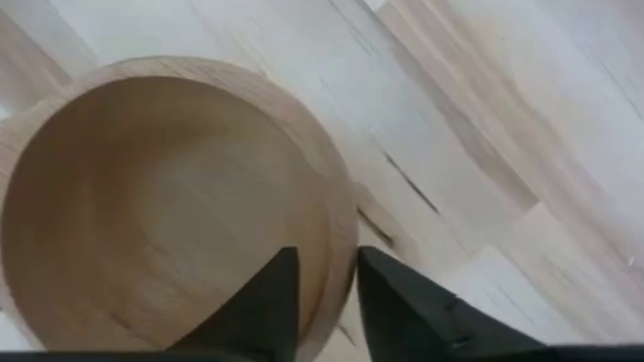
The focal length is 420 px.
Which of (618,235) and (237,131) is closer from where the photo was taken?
(237,131)

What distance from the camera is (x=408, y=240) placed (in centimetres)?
16.2

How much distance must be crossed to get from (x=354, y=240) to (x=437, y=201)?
71 millimetres

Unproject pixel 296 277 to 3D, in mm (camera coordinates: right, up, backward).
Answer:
(-6, -20, -88)

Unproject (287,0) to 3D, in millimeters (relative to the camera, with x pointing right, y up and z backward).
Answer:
(-13, 67, -158)

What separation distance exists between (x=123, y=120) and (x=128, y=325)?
6.1cm

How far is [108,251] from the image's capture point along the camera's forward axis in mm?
124

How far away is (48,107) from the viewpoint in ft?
0.308

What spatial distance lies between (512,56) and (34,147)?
6.13 inches

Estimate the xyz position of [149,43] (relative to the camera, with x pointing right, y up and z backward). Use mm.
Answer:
(-68, 54, -160)

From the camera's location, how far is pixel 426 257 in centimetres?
16.2

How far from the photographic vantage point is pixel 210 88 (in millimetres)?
99

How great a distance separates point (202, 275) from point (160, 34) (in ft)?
0.310

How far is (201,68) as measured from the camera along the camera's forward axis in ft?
0.314

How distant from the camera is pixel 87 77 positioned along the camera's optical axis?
0.308 feet

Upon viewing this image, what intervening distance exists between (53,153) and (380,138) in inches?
4.25

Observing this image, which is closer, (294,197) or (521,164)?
(294,197)

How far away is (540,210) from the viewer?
0.527 feet

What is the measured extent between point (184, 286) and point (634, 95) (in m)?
0.170

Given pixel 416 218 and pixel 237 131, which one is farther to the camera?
pixel 416 218

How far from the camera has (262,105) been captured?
3.80 inches
